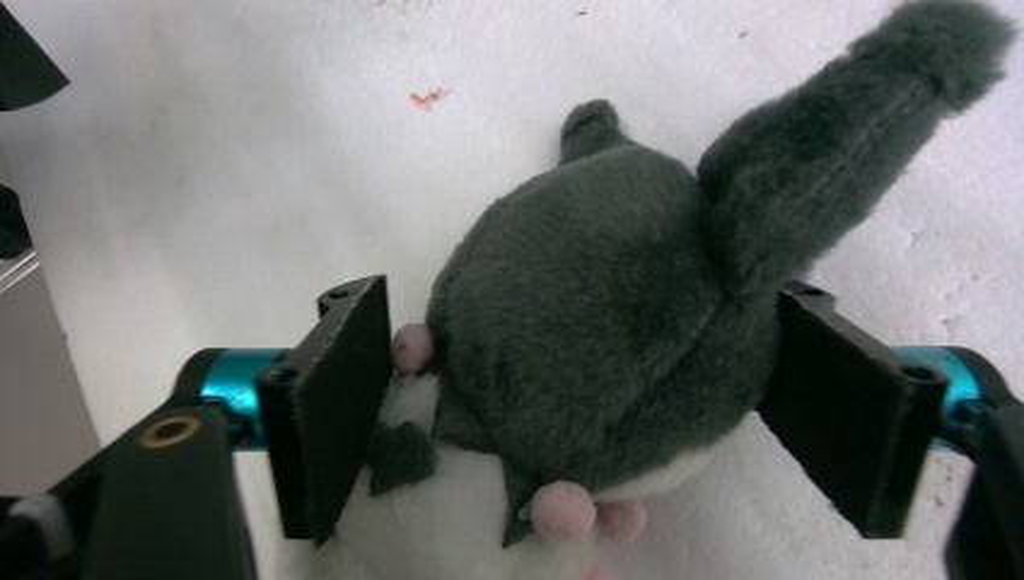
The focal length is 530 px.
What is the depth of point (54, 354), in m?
0.177
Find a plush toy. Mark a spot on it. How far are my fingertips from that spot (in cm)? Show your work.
Where the fingertips would meet: pixel (552, 320), depth ~ 11.2 cm
Plush toy: pixel (585, 363), depth ~ 7.3 cm
Forward = object depth - fingertip depth = 7.3 - 11.2 = -3.9 cm
Right of the fingertips ~ 0.1 cm
Down from the fingertips ~ 0.4 cm
Distance = sqrt(forward**2 + right**2 + down**2) = sqrt((-3.9)**2 + 0.1**2 + 0.4**2) = 3.9 cm
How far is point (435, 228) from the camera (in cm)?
15.0
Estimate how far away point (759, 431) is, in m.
0.113
